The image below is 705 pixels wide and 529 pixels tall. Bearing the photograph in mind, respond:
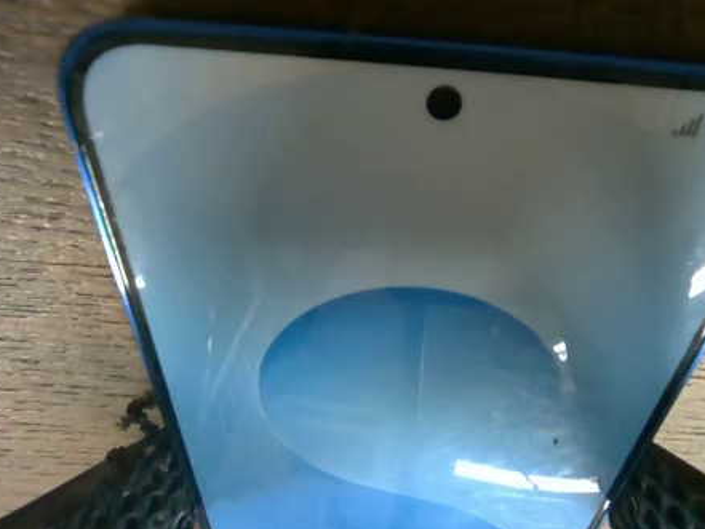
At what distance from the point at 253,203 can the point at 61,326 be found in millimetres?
45

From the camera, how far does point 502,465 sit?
83 mm

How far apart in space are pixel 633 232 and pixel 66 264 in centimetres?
7.7

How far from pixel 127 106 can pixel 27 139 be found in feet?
0.059

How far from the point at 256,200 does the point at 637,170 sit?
4.3 cm

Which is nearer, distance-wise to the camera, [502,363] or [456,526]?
[502,363]

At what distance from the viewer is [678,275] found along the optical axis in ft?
0.199

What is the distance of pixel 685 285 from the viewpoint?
6.1 cm

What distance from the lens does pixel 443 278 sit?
2.55 inches

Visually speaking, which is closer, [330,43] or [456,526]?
[330,43]

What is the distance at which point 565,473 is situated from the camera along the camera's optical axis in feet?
0.271

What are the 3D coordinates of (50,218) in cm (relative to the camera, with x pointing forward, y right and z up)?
(7.5, -4.0, 0.6)

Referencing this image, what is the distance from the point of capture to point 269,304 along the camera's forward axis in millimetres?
70

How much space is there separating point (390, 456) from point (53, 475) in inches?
2.86

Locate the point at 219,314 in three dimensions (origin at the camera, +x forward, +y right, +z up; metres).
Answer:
(0.072, -0.017, -0.007)

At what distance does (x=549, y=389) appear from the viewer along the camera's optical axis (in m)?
0.073

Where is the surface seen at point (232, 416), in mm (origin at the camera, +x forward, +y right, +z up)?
(82, -18, -24)

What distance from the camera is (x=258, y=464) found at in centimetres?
8.8

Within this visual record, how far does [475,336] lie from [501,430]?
2.0 centimetres

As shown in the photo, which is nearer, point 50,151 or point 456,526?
point 50,151

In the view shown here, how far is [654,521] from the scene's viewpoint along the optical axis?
0.265 ft
